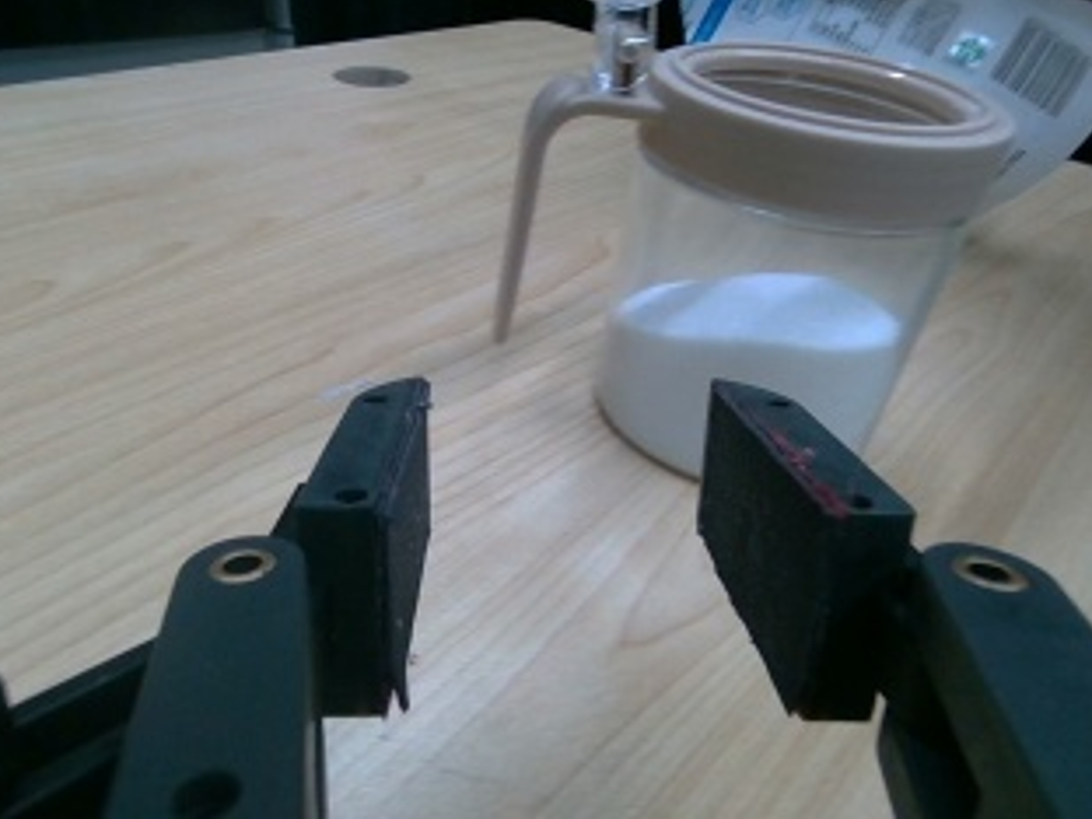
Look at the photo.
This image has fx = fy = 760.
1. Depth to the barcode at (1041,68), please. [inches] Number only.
11.6
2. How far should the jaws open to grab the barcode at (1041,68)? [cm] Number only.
3.0
